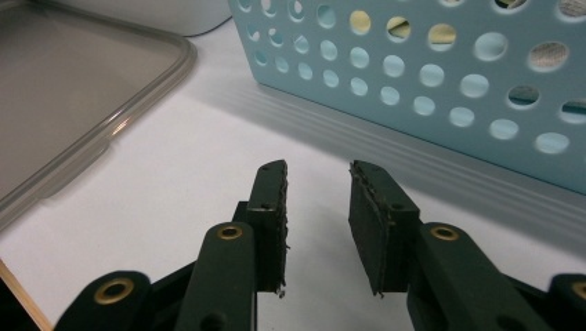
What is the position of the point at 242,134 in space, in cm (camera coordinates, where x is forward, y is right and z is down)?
(16.2, -2.7, -1.7)

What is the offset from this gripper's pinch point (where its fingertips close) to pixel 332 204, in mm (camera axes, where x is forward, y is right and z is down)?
(15, 8, 10)

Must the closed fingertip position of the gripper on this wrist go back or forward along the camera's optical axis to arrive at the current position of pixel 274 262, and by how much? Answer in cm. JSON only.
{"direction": "back", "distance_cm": 3.8}

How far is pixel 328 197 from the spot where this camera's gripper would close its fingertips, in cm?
2.1

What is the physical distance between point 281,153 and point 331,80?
4.3 centimetres

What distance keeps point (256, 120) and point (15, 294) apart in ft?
0.427

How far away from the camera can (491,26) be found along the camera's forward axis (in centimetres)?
8.9

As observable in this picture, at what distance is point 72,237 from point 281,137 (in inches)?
4.26

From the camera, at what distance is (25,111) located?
20.3 centimetres

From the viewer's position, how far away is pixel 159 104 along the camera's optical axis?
18.9 cm

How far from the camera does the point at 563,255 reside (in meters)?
0.102

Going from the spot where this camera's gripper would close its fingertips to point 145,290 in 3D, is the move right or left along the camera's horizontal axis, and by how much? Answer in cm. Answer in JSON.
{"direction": "left", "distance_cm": 3.6}

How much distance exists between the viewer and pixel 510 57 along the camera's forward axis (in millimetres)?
92

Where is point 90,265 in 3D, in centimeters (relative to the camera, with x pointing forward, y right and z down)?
(12.6, -8.5, 4.3)

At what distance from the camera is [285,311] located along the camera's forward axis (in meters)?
0.104

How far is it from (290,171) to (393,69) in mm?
62

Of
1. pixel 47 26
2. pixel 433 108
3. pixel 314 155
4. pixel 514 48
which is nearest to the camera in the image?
pixel 514 48

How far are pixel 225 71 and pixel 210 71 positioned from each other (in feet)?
0.037

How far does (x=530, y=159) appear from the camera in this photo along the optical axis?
0.373 ft

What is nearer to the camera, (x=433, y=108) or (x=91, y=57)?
(x=433, y=108)

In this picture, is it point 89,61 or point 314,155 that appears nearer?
point 314,155

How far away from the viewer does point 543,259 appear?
0.335 ft

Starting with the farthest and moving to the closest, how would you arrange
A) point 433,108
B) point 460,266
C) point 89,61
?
point 89,61 > point 433,108 > point 460,266

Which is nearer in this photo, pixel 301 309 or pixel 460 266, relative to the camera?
pixel 460 266

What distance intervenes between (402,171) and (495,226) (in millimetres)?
40

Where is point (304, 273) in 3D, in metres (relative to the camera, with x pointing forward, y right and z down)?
(0.111, 0.005, 0.040)

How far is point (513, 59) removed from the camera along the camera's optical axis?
9.2 cm
